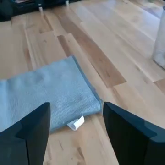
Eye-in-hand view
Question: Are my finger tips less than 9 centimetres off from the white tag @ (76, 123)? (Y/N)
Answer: N

